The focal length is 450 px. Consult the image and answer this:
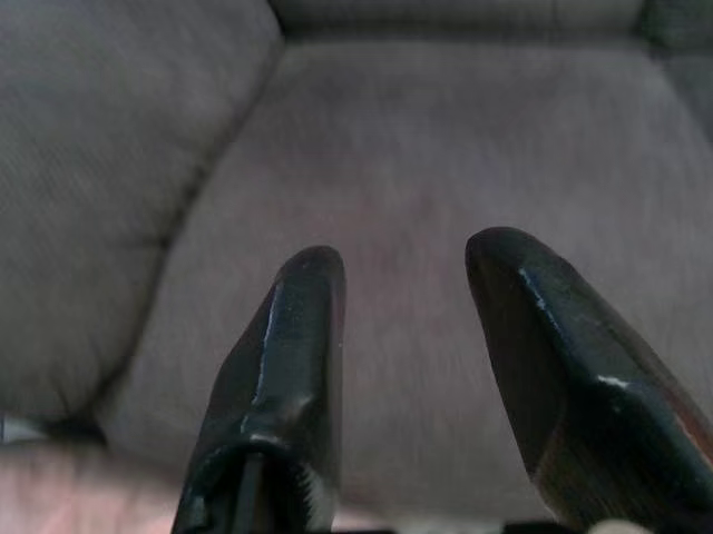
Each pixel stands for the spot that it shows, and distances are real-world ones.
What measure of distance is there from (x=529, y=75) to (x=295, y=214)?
0.271 m

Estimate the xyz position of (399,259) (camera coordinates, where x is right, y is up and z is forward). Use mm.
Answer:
(32, -3, 338)

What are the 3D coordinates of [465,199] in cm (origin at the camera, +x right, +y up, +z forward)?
(8.5, 4.4, 35.5)

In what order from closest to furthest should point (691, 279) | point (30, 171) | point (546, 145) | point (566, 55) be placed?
point (30, 171), point (691, 279), point (546, 145), point (566, 55)

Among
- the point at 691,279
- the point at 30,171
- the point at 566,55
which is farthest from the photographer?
the point at 566,55

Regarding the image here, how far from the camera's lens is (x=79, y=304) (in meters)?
0.300

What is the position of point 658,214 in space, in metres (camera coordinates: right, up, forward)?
(0.238, 0.032, 0.352)

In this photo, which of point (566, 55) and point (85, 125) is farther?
point (566, 55)

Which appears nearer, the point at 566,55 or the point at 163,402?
the point at 163,402

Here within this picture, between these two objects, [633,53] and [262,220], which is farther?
[633,53]

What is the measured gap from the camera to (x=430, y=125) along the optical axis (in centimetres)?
39.5

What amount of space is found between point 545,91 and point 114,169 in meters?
0.378

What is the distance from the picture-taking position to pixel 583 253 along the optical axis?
1.100ft

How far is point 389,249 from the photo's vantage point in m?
0.340

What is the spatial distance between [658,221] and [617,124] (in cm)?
10.5

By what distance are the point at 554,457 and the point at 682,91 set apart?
51.3 cm

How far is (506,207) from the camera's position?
0.351 m

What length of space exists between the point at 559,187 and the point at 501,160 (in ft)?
0.166

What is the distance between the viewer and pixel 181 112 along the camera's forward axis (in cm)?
39.1

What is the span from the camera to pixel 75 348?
1.010ft

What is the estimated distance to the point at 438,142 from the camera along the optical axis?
1.257ft

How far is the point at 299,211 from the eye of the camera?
360mm

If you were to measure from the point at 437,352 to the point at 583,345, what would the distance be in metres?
0.268
